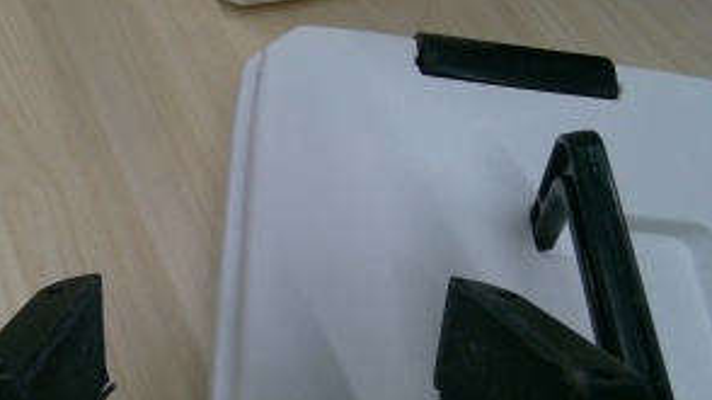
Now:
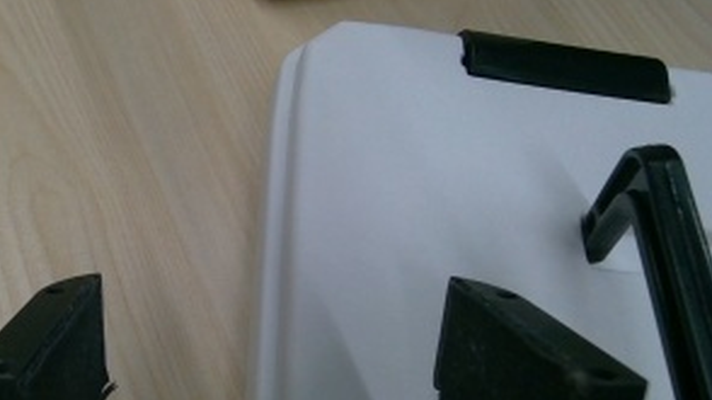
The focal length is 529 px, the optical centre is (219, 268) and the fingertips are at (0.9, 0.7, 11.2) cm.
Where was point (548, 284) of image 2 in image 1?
[502, 273]
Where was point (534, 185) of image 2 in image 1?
[485, 177]
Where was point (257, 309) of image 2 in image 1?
[218, 300]
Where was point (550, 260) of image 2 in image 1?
[502, 249]
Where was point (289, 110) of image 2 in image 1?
[250, 110]
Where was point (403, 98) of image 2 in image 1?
[359, 96]
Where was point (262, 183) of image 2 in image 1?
[225, 180]
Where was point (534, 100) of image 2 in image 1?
[486, 97]
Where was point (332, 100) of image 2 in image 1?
[290, 99]
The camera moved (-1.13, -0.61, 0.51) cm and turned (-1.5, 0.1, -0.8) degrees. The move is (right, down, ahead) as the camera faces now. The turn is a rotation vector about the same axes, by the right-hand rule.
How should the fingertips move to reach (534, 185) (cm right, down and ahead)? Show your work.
Same point in image 1: (485, 177)
Lens distortion: small
With the camera's turn undone = (485, 177) rotated by (1.5, -0.1, 0.8) degrees = (486, 167)
Shift in x = 486 - 534 = -48 px
Pixels from centre = 486 - 219 = 267 px
Depth = (focal length × move right - pixels from centre × move ahead) / shift = (529 × (-1.13) - 267 × 0.51) / (-48) = (-597.77 - 136.17) / (-48) = -733.94 / (-48) = 15.3 cm
Right of the camera = (x - centre x) × depth / focal length = (534 - 219) × 15.3 / 529 = 9.1 cm
Down from the camera = (y - centre y) × depth / focal length = (185 - 268) × 15.3 / 529 = -2.4 cm
From the fingertips = (right, down, depth) - fingertips = (9.1, -2.4, 15.3) - (0.9, 0.7, 11.2) = (8.2, -3.1, 4.1) cm
Would the fingertips close on that exact spot? no
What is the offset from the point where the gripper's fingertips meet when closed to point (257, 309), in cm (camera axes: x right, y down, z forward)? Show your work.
Same point in image 1: (218, 300)
Lens distortion: small
With the camera's turn undone = (218, 300) rotated by (1.5, -0.1, 0.8) degrees = (217, 286)
Shift in x = 217 - 257 = -40 px
Pixels from centre = 217 - 219 = -2 px
Depth = (focal length × move right - pixels from centre × move ahead) / shift = (529 × (-1.13) - (-2) × 0.51) / (-40) = (-597.77 - (-1.02)) / (-40) = -596.75 / (-40) = 14.9 cm
Right of the camera = (x - centre x) × depth / focal length = (257 - 219) × 14.9 / 529 = 1.1 cm
Down from the camera = (y - centre y) × depth / focal length = (309 - 268) × 14.9 / 529 = 1.2 cm
From the fingertips = (right, down, depth) - fingertips = (1.1, 1.2, 14.9) - (0.9, 0.7, 11.2) = (0.2, 0.5, 3.7) cm
Would the fingertips close on that exact spot? no
